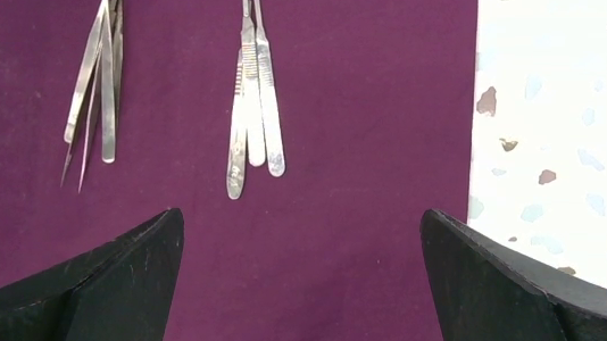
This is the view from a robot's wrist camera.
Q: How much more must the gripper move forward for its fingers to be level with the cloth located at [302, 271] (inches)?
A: 2 inches
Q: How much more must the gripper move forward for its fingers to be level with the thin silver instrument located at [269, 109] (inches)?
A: 5 inches
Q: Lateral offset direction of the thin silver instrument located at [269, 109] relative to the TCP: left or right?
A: left
